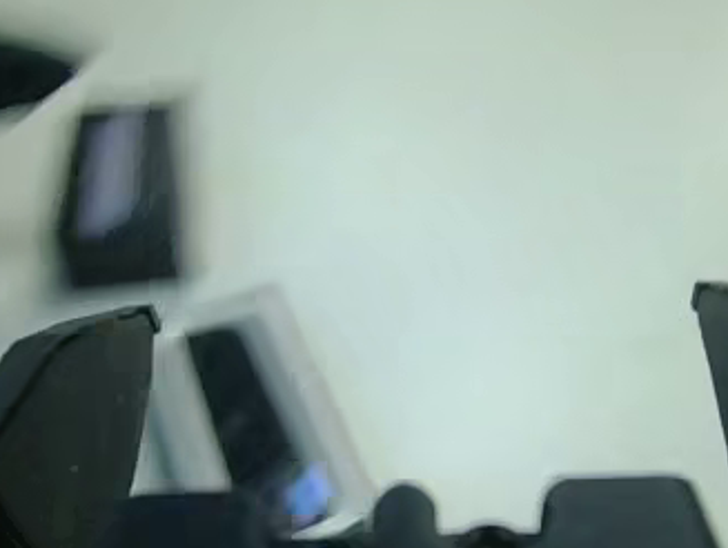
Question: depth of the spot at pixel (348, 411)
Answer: Close to 240 millimetres.

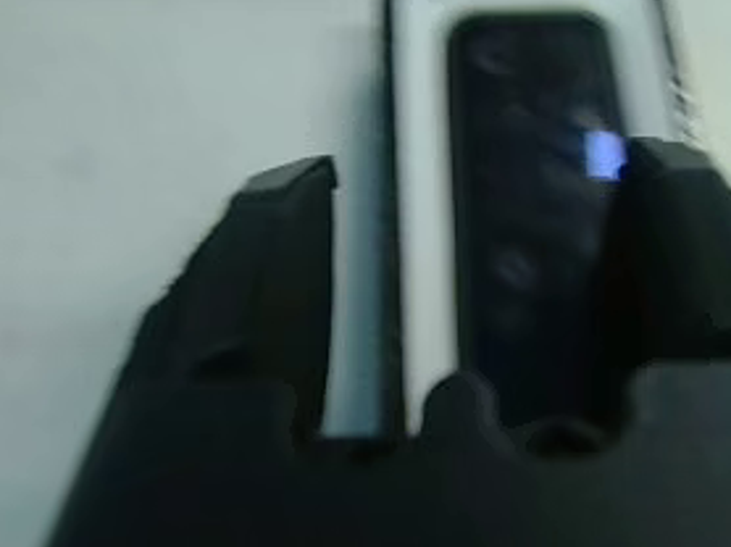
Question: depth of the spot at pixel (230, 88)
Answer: Close to 153 millimetres.

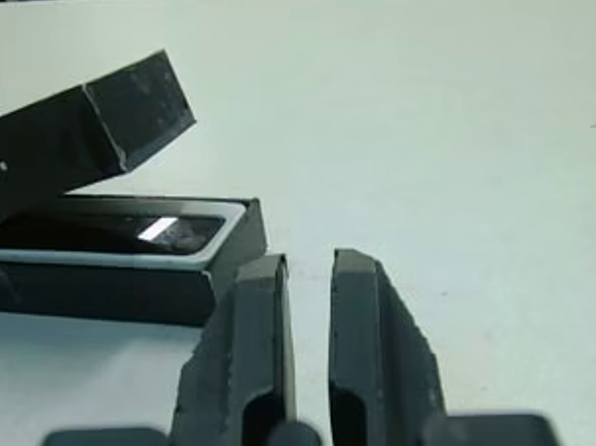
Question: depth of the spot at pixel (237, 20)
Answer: Close to 560 millimetres.

